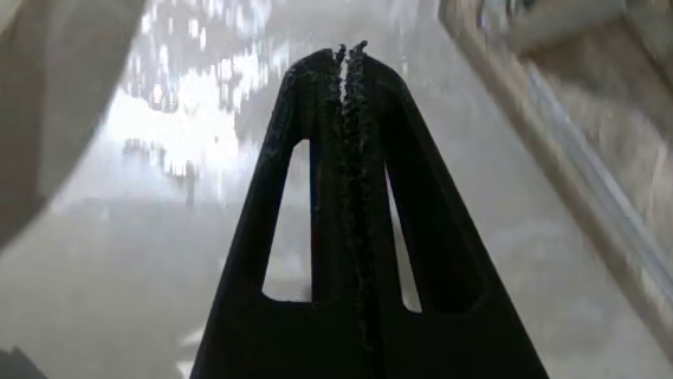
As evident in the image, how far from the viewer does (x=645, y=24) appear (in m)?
0.594

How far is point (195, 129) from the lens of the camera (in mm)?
594

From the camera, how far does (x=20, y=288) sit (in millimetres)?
591

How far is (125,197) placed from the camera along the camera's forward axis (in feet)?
1.945

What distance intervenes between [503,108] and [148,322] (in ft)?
1.051

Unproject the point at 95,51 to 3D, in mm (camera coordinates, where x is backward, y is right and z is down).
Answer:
(-586, -193, -109)

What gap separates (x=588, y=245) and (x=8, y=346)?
17.97 inches

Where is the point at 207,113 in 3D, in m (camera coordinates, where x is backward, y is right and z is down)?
(-0.594, -0.104, -0.060)

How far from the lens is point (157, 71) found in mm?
591

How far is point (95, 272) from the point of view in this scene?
1.949 feet

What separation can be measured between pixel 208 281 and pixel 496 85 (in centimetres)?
26.6

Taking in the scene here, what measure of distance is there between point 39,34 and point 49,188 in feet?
0.402

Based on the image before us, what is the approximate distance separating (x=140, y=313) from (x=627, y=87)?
40.4 centimetres

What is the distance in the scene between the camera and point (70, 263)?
0.593 m

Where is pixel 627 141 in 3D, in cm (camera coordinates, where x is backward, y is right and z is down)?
(-57.7, 20.8, -3.6)

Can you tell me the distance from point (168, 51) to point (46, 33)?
9.9cm

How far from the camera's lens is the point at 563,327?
619 millimetres

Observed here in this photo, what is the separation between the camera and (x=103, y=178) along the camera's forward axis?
0.591 m
